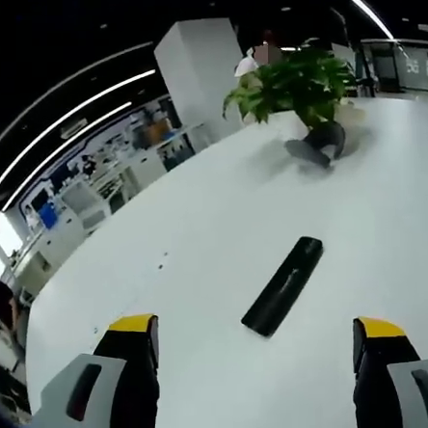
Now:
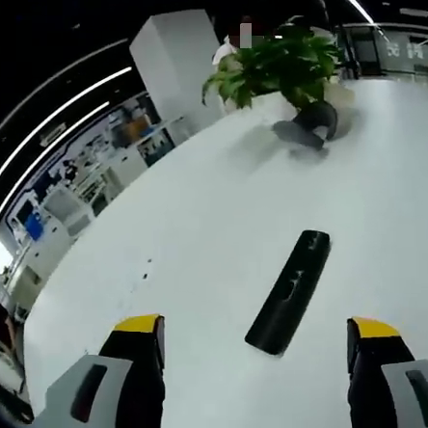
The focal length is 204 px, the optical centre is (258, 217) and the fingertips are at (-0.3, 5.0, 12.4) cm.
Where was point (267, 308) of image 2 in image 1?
[263, 298]
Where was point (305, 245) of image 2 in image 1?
[301, 248]
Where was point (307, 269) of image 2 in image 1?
[300, 268]
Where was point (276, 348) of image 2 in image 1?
[267, 330]
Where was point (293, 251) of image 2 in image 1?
[290, 252]
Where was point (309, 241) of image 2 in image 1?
[306, 245]
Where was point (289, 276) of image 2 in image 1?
[285, 272]
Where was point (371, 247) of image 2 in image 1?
[360, 254]
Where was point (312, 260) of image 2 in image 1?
[306, 261]
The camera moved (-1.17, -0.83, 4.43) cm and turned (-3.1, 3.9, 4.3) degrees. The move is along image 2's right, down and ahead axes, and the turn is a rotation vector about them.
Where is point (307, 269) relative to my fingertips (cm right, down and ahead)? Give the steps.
Same point in image 1: (300, 268)
Lens distortion: small
Without the rotation = (300, 268) rotated by (3.1, -3.9, -4.3) degrees = (289, 253)
Shift in x = 289 − 307 = -18 px
Pixels from centre = 289 − 258 = 31 px
Depth = (focal length × move right − pixels from centre × move ahead) ÷ shift = (204 × (-1.17) − 31 × 4.43) ÷ (-18) = (-238.68 − 137.33) ÷ (-18) = -376.01 ÷ (-18) = 20.9 cm
Right of the camera ≈ 5.2 cm
Down from the camera ≈ 5.5 cm
Offset = (right, down, depth) − fingertips = (5.2, 5.5, 20.9) − (-0.3, 5.0, 12.4) = (5.5, 0.5, 8.5) cm
If I closed now, would that point be between the fingertips? no
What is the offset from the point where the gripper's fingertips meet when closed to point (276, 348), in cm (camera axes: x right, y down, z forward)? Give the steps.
Same point in image 1: (267, 330)
Lens distortion: too large to triangulate
Depth ≈ 16.0 cm
Right of the camera ≈ 1.6 cm
Down from the camera ≈ 12.1 cm
Offset = (right, down, depth) − fingertips = (1.6, 12.1, 16.0) − (-0.3, 5.0, 12.4) = (1.9, 7.1, 3.6) cm
If I closed now, would that point be between the fingertips? no
